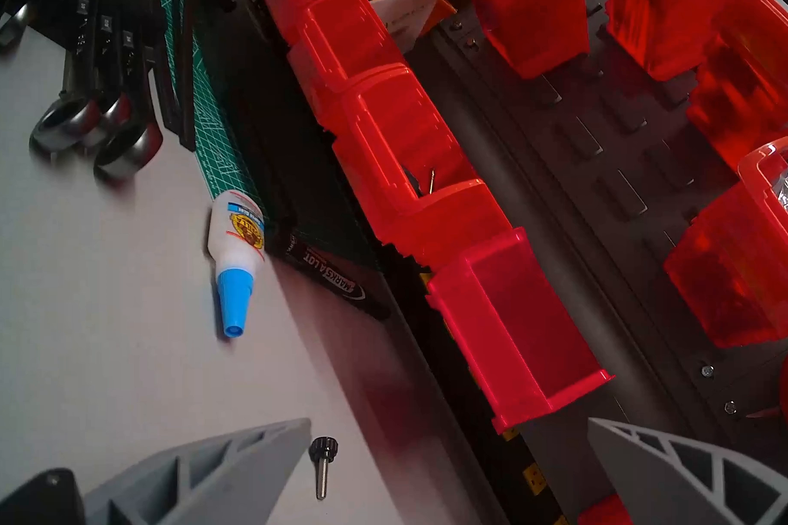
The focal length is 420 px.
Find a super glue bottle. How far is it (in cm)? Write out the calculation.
Location: (236, 231)
Edge pixels: (215, 264), (263, 262)
Size in pixels = √((263 − 215)² + (264 − 262)²) = 48 px
Actual size ≈ 2.6 cm
Depth = focal length × actual size ÷ size in pixels = 420 × 2.6 ÷ 48 = 22.8 cm
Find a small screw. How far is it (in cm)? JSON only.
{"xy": [325, 447], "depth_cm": 21.8}
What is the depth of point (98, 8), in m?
0.194
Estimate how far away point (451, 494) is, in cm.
34.9
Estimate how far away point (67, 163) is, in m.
0.162
